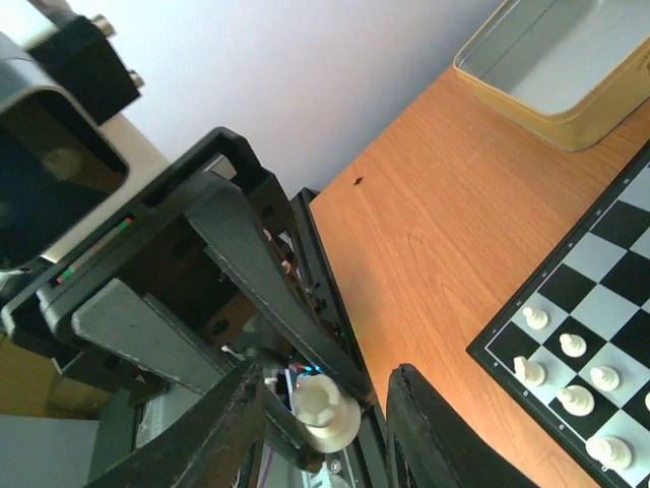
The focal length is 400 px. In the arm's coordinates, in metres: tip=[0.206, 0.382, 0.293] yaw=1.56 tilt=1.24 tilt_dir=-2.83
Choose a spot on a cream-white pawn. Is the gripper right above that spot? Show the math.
Cream-white pawn: at (610, 451)
Going straight down, the gripper lands at: (330, 377)
Error right in the picture ≈ 0.002 m
Error up in the picture ≈ 0.011 m (measured in the arm's xy plane; from this camera angle, the point appears below the landing spot)
Picture right, in the arm's axes = (cos(yaw), sin(yaw)) = (cos(1.56), sin(1.56)) = (0.011, 1.000)
Picture up, in the arm's axes = (-sin(yaw), cos(yaw)) = (-1.000, 0.011)
Move = error right × picture right + error up × picture up = 0.002 × (0.011, 1.000) + 0.011 × (-1.000, 0.011) = (-0.011, 0.002) m
Target = tip + move = (0.206, 0.382) + (-0.011, 0.002) = (0.195, 0.384) m
Distance to move = √((-0.011)² + 0.002²) = 0.011 m
Lined up (within 0.02 m)? 0.011 < 0.02, so yes
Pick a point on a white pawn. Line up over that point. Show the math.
White pawn: at (574, 346)
Going straight down, the gripper lands at: (330, 377)
Error right in the picture ≈ 0.004 m
Error up in the picture ≈ 0.079 m
Picture right, in the arm's axes = (cos(yaw), sin(yaw)) = (cos(1.56), sin(1.56)) = (0.011, 1.000)
Picture up, in the arm's axes = (-sin(yaw), cos(yaw)) = (-1.000, 0.011)
Move = error right × picture right + error up × picture up = 0.004 × (0.011, 1.000) + 0.079 × (-1.000, 0.011) = (-0.079, 0.005) m
Target = tip + move = (0.206, 0.382) + (-0.079, 0.005) = (0.127, 0.387) m
Distance to move = √((-0.079)² + 0.005²) = 0.079 m
Lined up to begin with (within 0.02 m)? 0.079 ≥ 0.02, so no
